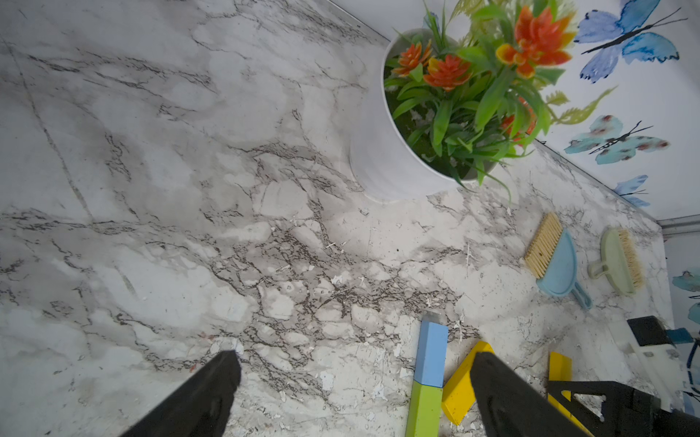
Alignment to the white plant pot at <392, 173>, two components please: lateral and vertical.
Options: left 3.4 cm / up 2.7 cm | left 3.4 cm / down 2.7 cm | right 3.4 cm / down 2.7 cm | right 3.4 cm / up 2.7 cm
Answer: right 3.4 cm / up 2.7 cm
what's the forward distance to the white plant pot at <392, 173> from the fingertips along the gripper's pointing direction
Options: 6.8 cm | 14.6 cm
Answer: 14.6 cm
